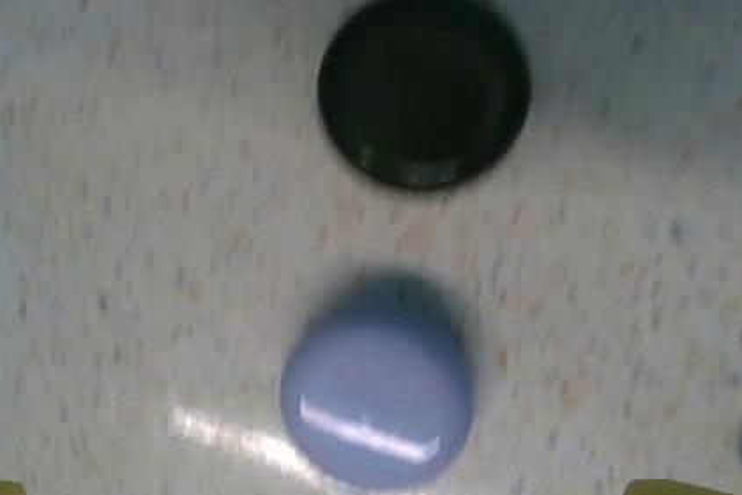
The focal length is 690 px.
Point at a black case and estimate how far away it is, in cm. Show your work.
Location: (424, 89)
Endpoints: (350, 163), (497, 15)
Apparent span = √((497 - 350)² + (163 - 15)²) = 209 px
Real span ≈ 4.6 cm
Distance = focal length × real span / apparent span = 690 × 4.6 / 209 = 15.2 cm
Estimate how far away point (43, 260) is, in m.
0.21
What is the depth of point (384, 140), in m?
0.16
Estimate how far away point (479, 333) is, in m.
0.18
